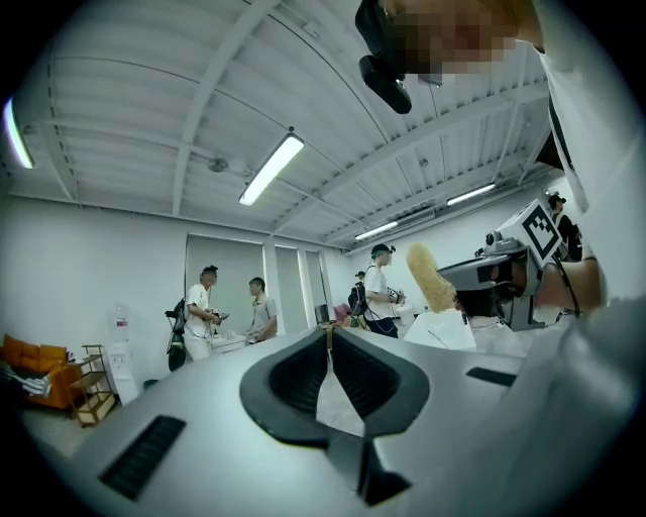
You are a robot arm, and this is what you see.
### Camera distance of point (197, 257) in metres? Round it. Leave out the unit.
2.1

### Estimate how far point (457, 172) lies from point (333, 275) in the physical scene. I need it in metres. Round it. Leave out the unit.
4.0

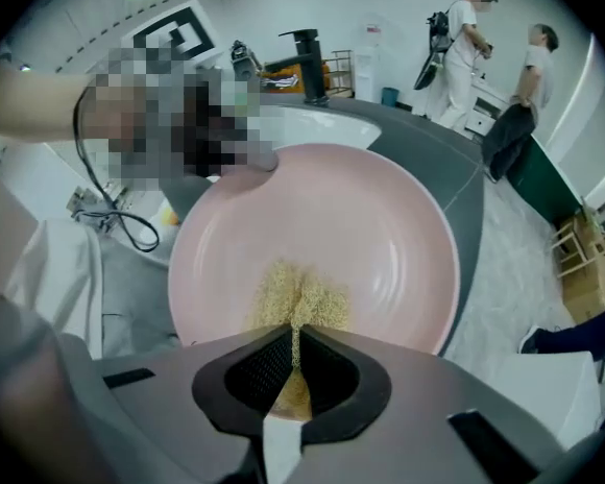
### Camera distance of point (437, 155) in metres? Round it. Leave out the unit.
0.2

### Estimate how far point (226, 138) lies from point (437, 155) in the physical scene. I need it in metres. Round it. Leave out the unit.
0.3

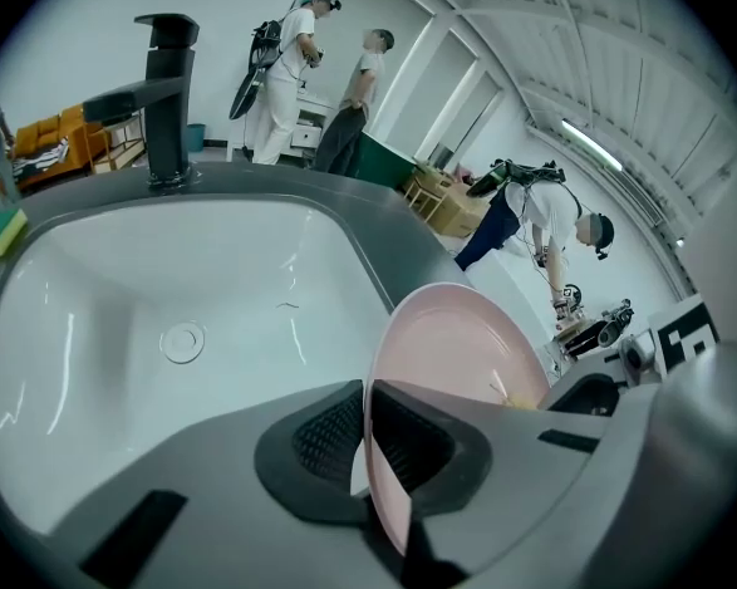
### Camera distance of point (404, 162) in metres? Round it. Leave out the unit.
2.2

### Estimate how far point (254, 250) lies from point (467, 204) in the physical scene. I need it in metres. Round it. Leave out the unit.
2.8

